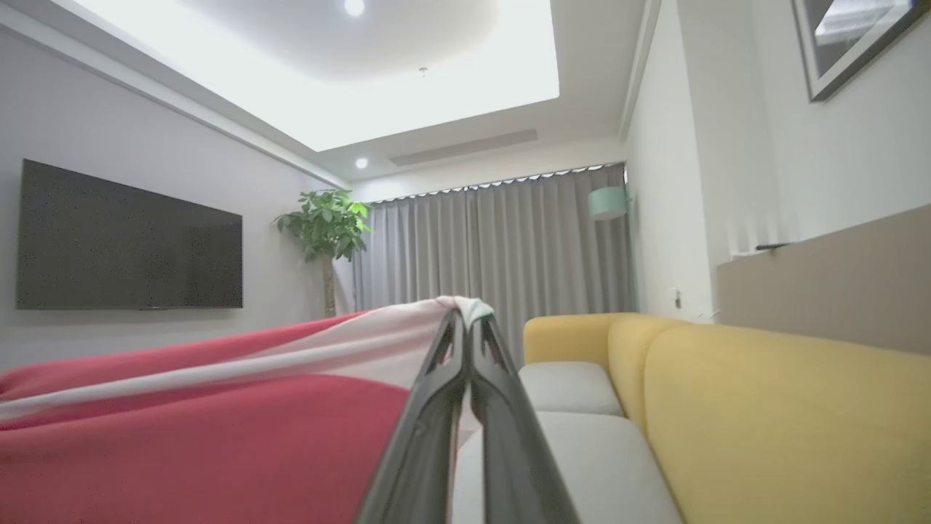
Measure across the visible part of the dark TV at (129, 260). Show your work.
True size ≈ 70.3 cm
Edge pixels: (129, 309), (130, 186)
Apparent size = √((130 − 129)² + (309 − 186)²) = 123 px
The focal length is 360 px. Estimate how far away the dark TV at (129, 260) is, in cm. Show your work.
Depth = focal length × true size / apparent size = 360 × 70.3 / 123 = 205.8 cm
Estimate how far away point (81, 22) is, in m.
1.67
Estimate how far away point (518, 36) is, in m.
2.15
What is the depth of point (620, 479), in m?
0.81
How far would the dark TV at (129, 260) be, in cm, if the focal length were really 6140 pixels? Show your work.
Depth = focal length × true size / apparent size = 6140 × 70.3 / 123 = 3509.3 cm
